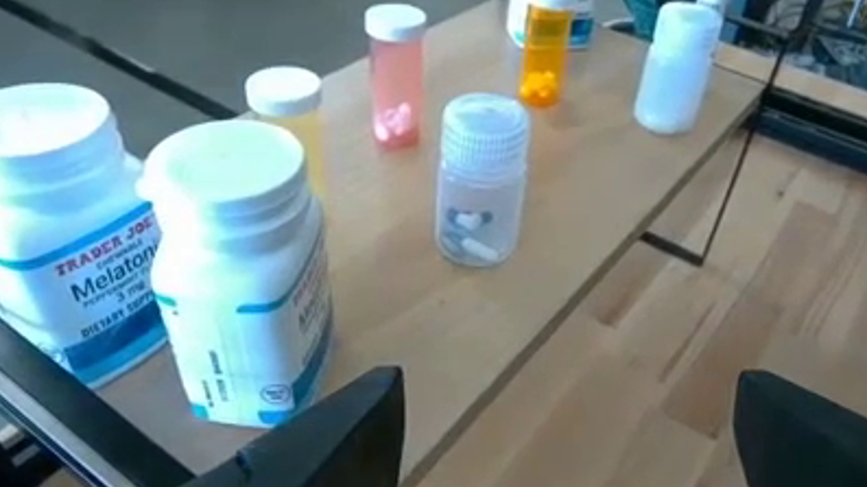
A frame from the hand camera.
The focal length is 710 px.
The white bottle at [51, 221], relative to the gripper: left side or right side? Use a full sentence.
Compared with the jaws, the white bottle at [51, 221] is off to the left.
The white cap at [396, 22], relative to the gripper: left side or right side? Use a full sentence.
Compared with the jaws, the white cap at [396, 22] is off to the left.
Still short of the white bottle at [51, 221] after the jaws advance 50 millimetres straight ahead?
yes
